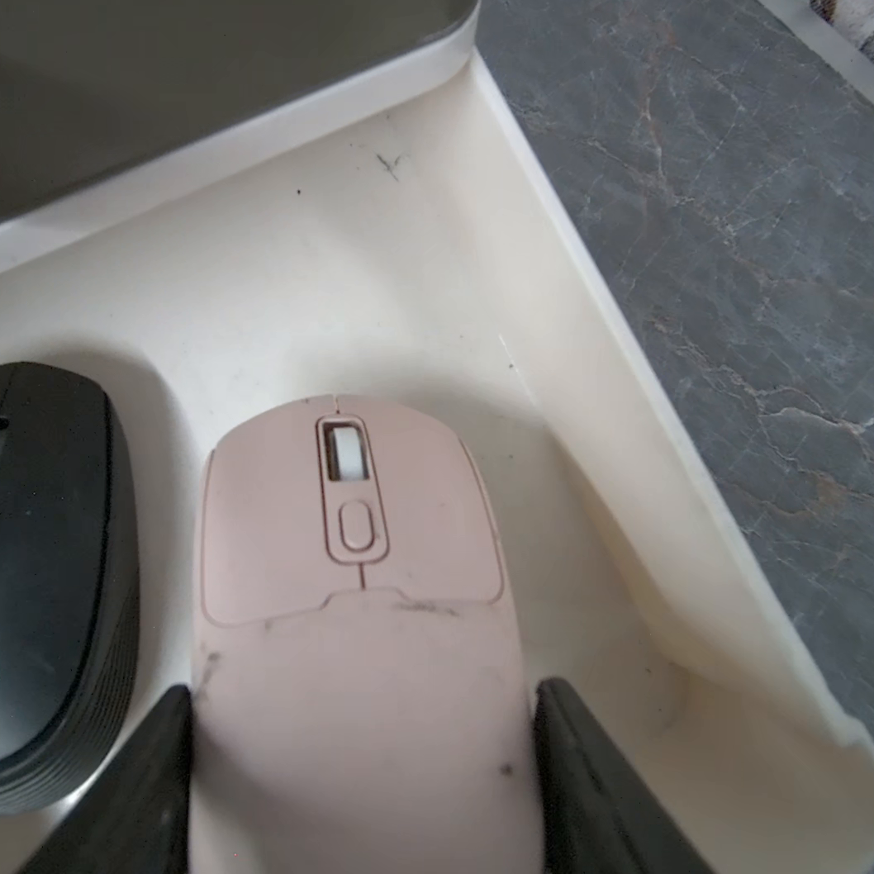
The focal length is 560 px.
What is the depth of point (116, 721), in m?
0.13
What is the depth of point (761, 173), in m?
0.25
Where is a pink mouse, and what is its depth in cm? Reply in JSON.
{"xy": [363, 781], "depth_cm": 7.1}
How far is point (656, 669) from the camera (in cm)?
14.0
